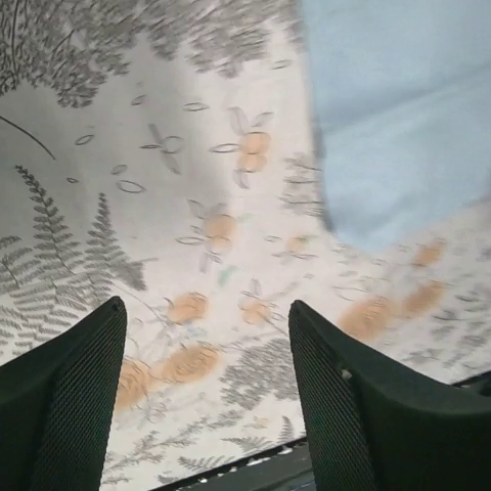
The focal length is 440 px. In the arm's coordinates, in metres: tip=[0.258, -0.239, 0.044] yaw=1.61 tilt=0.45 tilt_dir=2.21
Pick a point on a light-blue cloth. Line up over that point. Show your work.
Light-blue cloth: pixel (449, 79)
Where the gripper would land: (174, 245)
Gap right in the image: about 0.118 m
Gap up in the image: about 0.056 m
Image right, in the arm's axes = (cos(yaw), sin(yaw)) = (cos(1.61), sin(1.61)) = (-0.039, 0.999)
Image up, in the arm's axes = (-sin(yaw), cos(yaw)) = (-0.999, -0.039)
Move = gap right * image right + gap up * image up = 0.118 * (-0.039, 0.999) + 0.056 * (-0.999, -0.039) = (-0.061, 0.116) m
Target = tip + move = (0.258, -0.239) + (-0.061, 0.116) = (0.197, -0.123) m
Distance to move = sqrt((-0.061)^2 + 0.116^2) = 0.131 m
Lined up to begin with (within 0.02 m)? 0.131 >= 0.02, so no
